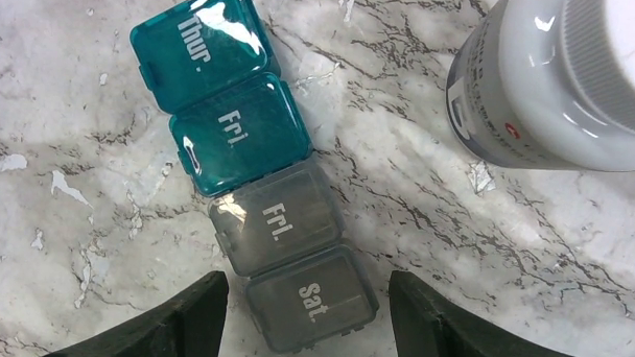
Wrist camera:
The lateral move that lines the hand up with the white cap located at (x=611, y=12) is 4.6 centimetres right.
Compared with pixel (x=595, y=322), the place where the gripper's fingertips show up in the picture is higher.
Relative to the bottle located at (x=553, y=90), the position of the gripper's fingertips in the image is lower.
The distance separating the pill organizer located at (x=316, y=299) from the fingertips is 1.8 centimetres.
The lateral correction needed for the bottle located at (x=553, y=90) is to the right.
